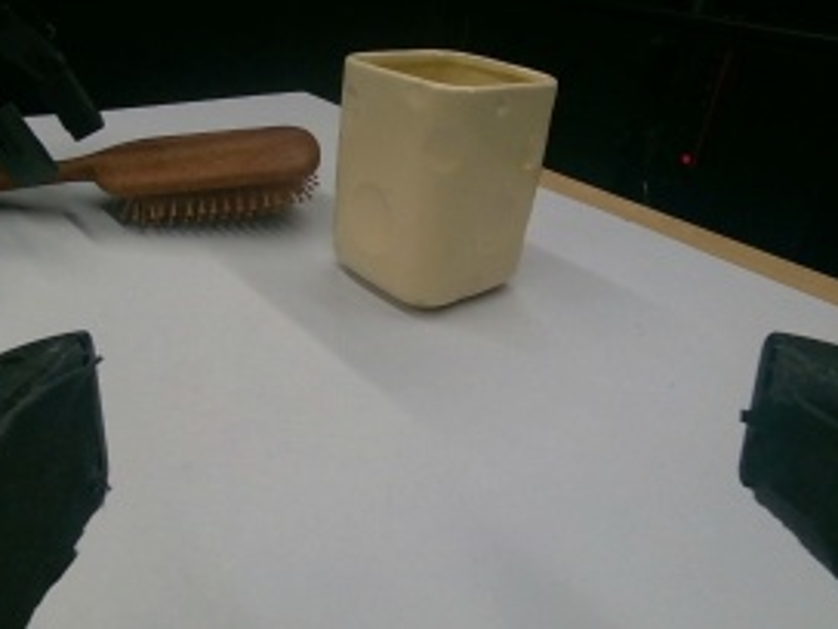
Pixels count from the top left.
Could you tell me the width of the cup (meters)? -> 0.098
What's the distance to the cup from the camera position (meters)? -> 0.292
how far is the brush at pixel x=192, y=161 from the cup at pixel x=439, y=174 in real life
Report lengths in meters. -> 0.162
